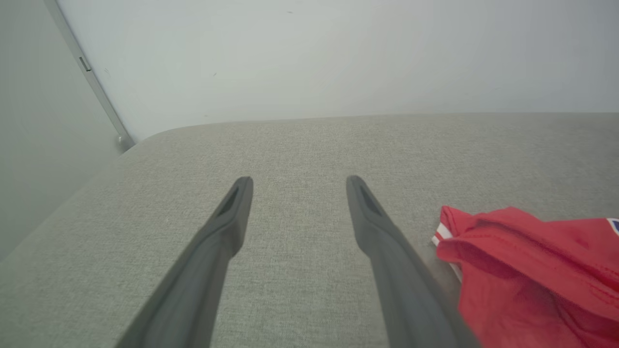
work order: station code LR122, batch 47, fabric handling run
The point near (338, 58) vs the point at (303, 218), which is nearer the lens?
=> The point at (303, 218).
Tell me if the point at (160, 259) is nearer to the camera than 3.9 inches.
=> No.
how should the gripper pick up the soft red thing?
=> pinch a raised fold of the fabric and lift it slowly.
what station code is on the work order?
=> it's LR122
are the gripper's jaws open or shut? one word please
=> open
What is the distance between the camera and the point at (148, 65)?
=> 24.4 inches.
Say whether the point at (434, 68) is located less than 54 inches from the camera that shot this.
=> Yes.
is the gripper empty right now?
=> yes, nothing's in it
